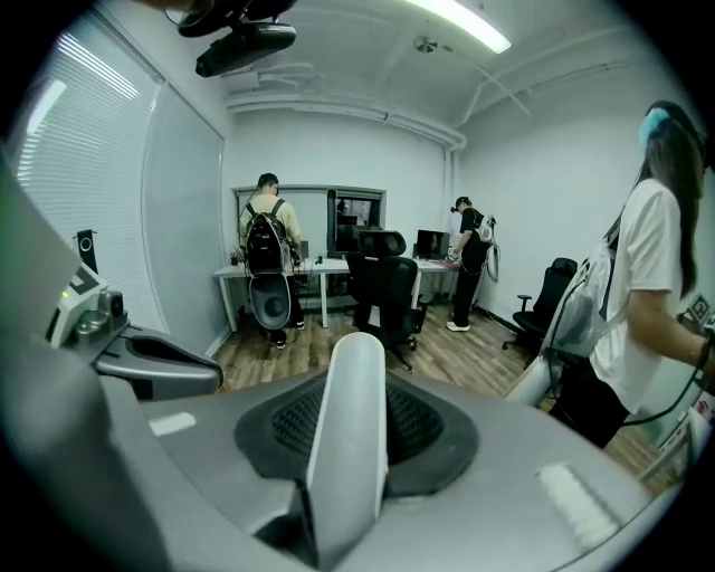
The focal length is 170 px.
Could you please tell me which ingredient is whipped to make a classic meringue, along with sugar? Egg whites
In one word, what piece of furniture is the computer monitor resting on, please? Desk
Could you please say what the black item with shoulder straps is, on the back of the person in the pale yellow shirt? It is a backpack.
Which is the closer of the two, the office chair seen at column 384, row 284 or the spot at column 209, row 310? The office chair seen at column 384, row 284, by the look of it.
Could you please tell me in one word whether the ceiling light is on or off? On
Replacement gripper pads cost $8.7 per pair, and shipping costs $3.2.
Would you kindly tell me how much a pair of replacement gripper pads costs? $8.7 per pair
